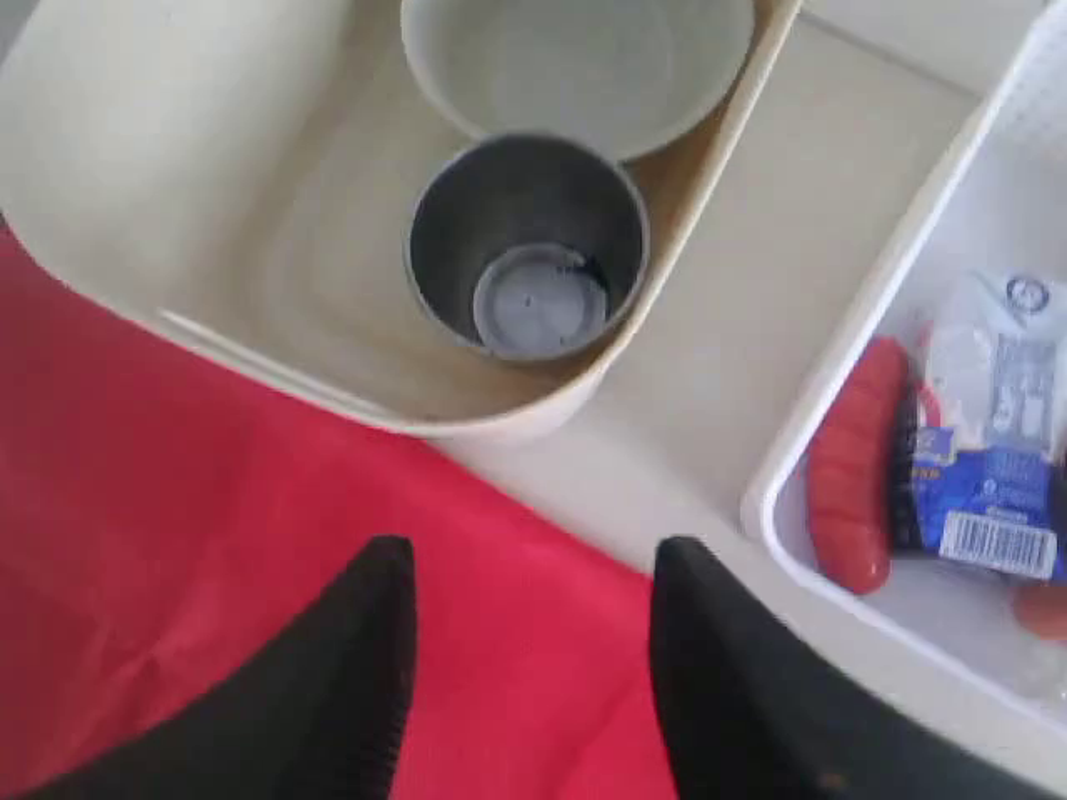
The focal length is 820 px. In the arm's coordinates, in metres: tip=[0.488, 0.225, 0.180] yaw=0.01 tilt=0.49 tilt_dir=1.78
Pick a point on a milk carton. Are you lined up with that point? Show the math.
Milk carton: pixel (996, 475)
Where the gripper would land: (577, 520)
Gap right in the picture: about 0.131 m
Gap up in the picture: about 0.021 m
Picture right, in the arm's axes = (cos(yaw), sin(yaw)) = (cos(0.01), sin(0.01)) = (1.000, 0.010)
Picture up, in the arm's axes = (-sin(yaw), cos(yaw)) = (-0.010, 1.000)
Move = gap right * picture right + gap up * picture up = 0.131 * (1.000, 0.010) + 0.021 * (-0.010, 1.000) = (0.131, 0.022) m
New position = tip + move = (0.488, 0.225) + (0.131, 0.022) = (0.619, 0.247) m
Distance to move = sqrt(0.131^2 + 0.022^2) = 0.133 m
Lined up (within 0.02 m)? 0.133 >= 0.02, so no
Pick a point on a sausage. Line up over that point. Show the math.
Sausage: pixel (856, 472)
Where the gripper would land: (577, 520)
Gap right in the picture: about 0.096 m
Gap up in the picture: about 0.021 m
Picture right, in the arm's axes = (cos(yaw), sin(yaw)) = (cos(0.01), sin(0.01)) = (1.000, 0.010)
Picture up, in the arm's axes = (-sin(yaw), cos(yaw)) = (-0.010, 1.000)
Move = gap right * picture right + gap up * picture up = 0.096 * (1.000, 0.010) + 0.021 * (-0.010, 1.000) = (0.096, 0.022) m
New position = tip + move = (0.488, 0.225) + (0.096, 0.022) = (0.584, 0.247) m
Distance to move = sqrt(0.096^2 + 0.022^2) = 0.098 m
Lined up already (within 0.02 m)? 0.098 >= 0.02, so no
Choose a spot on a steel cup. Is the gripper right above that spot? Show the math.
Steel cup: pixel (529, 249)
Where the gripper would land: (577, 520)
Gap right in the picture: about -0.021 m
Gap up in the picture: about 0.107 m
Picture right, in the arm's axes = (cos(yaw), sin(yaw)) = (cos(0.01), sin(0.01)) = (1.000, 0.010)
Picture up, in the arm's axes = (-sin(yaw), cos(yaw)) = (-0.010, 1.000)
Move = gap right * picture right + gap up * picture up = -0.021 * (1.000, 0.010) + 0.107 * (-0.010, 1.000) = (-0.022, 0.107) m
New position = tip + move = (0.488, 0.225) + (-0.022, 0.107) = (0.466, 0.332) m
Distance to move = sqrt((-0.022)^2 + 0.107^2) = 0.109 m
Lined up (within 0.02 m)? 0.109 >= 0.02, so no
